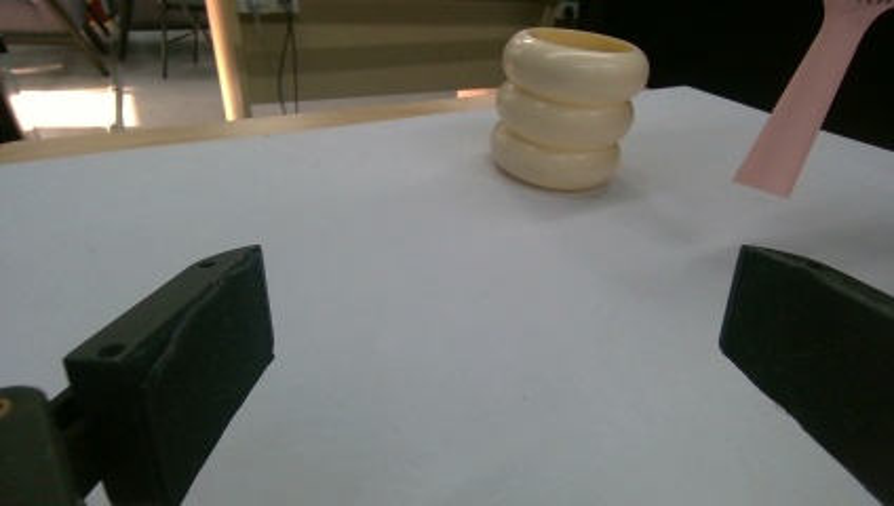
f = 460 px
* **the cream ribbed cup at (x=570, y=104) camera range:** 309 mm
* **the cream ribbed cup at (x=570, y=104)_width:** 98 mm
